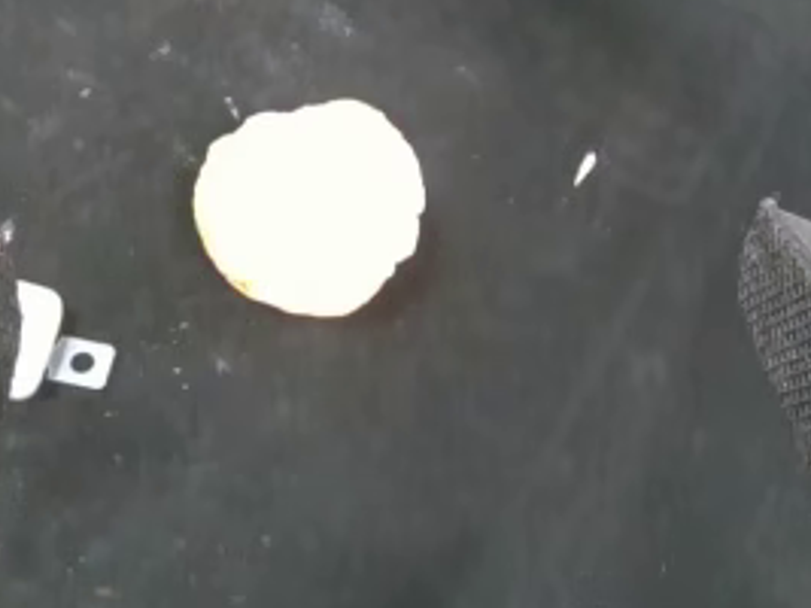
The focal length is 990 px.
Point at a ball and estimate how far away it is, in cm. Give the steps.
Location: (305, 205)
Endpoints: (195, 208), (423, 208)
Size in pixels = 423 - 195 = 228 px
Actual size ≈ 7.9 cm
Depth = focal length × actual size / size in pixels = 990 × 7.9 / 228 = 34.3 cm
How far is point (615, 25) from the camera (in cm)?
45.3
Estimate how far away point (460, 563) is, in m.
0.326
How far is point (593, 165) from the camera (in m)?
0.415
